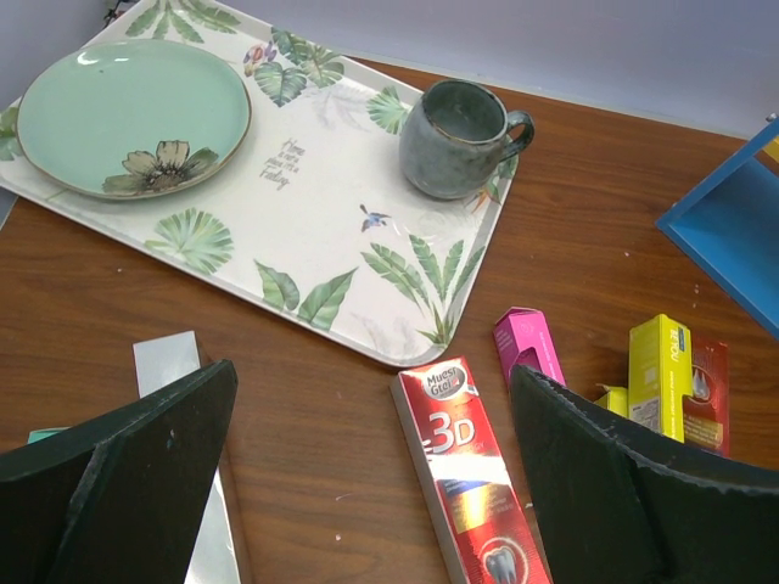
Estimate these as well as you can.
hey which is further back, the green plate located at (128, 118) or the red carton located at (485, 540) The green plate
Does the grey mug located at (444, 149) stretch wider than 14 cm? No
Distance between the green plate located at (128, 118) and the grey mug located at (444, 149) please Approximately 30.0 cm
Please report the distance between the lens and the pink carton located at (523, 337). Approximately 39.4 cm
